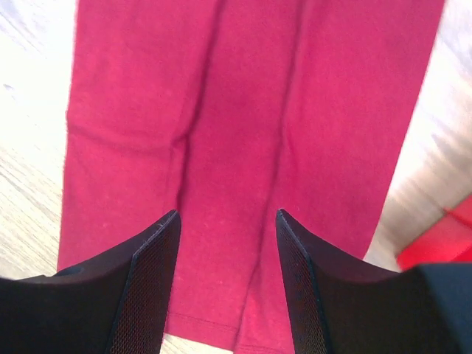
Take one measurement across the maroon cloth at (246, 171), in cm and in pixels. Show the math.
Real size ≈ 28.5 cm
Edge pixels: (66, 160), (390, 180)
Size in the image = √((390 − 66)² + (180 − 160)²) = 325 px
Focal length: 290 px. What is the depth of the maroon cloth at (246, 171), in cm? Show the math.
Depth = focal length × real size ÷ size in the image = 290 × 28.5 ÷ 325 = 25.4 cm
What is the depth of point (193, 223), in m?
0.264
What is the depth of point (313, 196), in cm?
24.6
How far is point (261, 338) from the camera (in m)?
0.283
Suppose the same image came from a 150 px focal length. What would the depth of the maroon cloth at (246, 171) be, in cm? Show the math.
Depth = focal length × real size ÷ size in the image = 150 × 28.5 ÷ 325 = 13.2 cm
